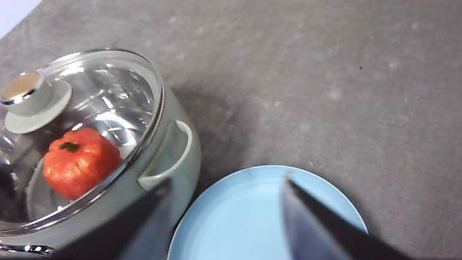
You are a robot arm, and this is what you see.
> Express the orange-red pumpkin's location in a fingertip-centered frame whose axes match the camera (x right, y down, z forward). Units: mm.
(-156, 24, 258)
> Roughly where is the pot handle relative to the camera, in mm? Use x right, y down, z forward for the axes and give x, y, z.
(-58, 41, 364)
